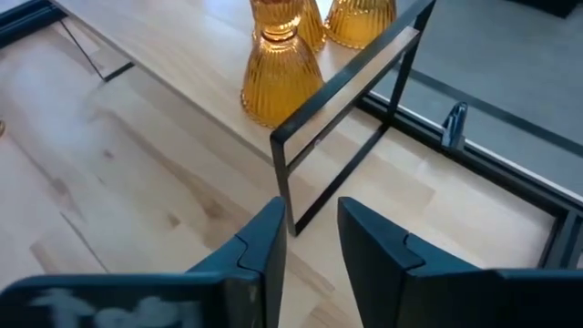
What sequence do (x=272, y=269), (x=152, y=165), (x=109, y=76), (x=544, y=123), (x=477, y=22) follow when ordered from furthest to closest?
(x=477, y=22)
(x=544, y=123)
(x=109, y=76)
(x=152, y=165)
(x=272, y=269)

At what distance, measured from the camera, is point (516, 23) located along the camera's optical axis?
6.150ft

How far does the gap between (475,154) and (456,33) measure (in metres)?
1.885

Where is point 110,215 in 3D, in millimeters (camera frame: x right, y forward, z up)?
(-214, 349, -63)

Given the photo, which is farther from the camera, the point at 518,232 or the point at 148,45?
the point at 518,232

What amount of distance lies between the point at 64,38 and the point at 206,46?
45.1 centimetres

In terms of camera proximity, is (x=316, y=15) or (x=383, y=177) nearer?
(x=316, y=15)

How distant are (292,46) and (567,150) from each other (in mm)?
1728

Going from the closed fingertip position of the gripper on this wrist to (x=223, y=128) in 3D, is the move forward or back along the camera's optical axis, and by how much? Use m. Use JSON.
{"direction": "forward", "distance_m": 0.124}

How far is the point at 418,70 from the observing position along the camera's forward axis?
168.9cm

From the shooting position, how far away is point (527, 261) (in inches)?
11.92

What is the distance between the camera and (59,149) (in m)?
0.405

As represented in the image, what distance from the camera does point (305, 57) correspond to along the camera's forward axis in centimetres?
20.8

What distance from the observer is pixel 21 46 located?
538 millimetres

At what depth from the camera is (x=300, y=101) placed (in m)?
0.216

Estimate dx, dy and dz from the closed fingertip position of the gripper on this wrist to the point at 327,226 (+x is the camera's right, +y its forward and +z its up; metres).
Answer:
(0.031, 0.224, -0.054)

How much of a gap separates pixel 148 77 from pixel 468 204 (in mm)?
496

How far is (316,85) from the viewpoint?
221 mm

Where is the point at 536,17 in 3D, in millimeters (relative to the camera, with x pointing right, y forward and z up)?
(1586, 1892, 932)

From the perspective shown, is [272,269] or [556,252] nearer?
[272,269]

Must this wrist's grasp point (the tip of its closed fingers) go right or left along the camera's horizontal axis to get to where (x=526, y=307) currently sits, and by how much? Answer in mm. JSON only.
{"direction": "right", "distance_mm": 18}

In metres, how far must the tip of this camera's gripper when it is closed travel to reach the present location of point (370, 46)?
0.159

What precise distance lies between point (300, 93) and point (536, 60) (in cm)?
210.8

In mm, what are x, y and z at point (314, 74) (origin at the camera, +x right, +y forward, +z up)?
(18, 217, 64)

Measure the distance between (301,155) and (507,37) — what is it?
2.209 meters

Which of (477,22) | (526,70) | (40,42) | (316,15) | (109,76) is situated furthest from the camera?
(477,22)

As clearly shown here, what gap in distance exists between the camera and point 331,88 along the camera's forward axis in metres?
0.199
